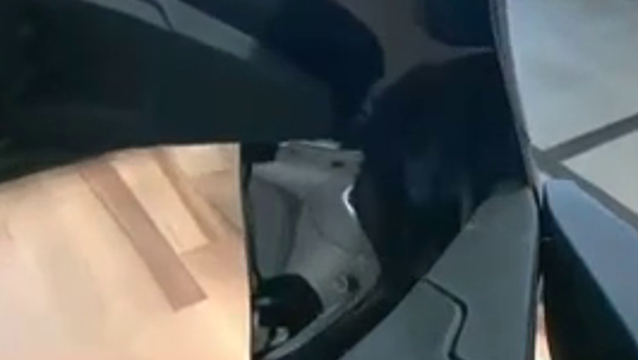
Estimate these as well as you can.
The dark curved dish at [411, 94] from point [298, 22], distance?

3.1 cm.

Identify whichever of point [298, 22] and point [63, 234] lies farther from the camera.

Point [63, 234].

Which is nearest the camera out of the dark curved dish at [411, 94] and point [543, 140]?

The dark curved dish at [411, 94].

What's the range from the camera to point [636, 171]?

216.8 cm.

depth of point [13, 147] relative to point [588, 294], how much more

10.0 cm.

